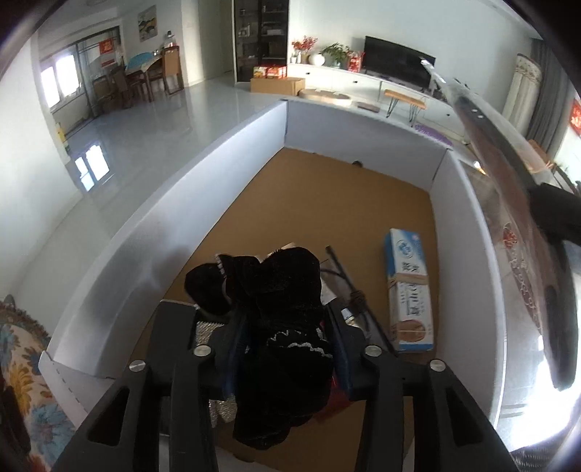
Input: Would point (276, 419) be farther from the viewpoint than point (216, 235)?
(A) Yes (B) No
Output: (B) No
Input: How far is point (146, 319) from where the picture was taken?
(A) 45.3 cm (B) 5.1 cm (C) 21.9 cm (D) 10.6 cm
Output: (C) 21.9 cm
Input: Out of point (358, 219) and point (171, 118), which one is the farther away?
(A) point (358, 219) (B) point (171, 118)
Output: (B) point (171, 118)
Input: Tell which is farther away: point (285, 344) or point (407, 377).
(A) point (407, 377) (B) point (285, 344)
Output: (B) point (285, 344)
Input: Give an estimate of the distance between point (216, 235) and point (276, 419).
(A) 122.9 cm (B) 56.6 cm (C) 26.1 cm
Output: (C) 26.1 cm
